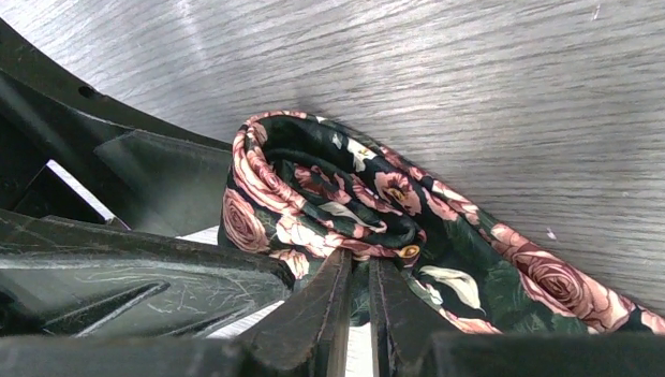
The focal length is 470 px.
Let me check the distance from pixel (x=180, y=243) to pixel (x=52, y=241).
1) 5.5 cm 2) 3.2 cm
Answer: 2
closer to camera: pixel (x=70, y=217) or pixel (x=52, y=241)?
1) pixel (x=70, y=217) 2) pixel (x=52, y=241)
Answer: 2
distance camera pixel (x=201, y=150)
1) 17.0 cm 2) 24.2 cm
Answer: 1
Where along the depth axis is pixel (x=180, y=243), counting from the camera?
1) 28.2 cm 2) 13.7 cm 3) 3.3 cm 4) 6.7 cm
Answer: 2
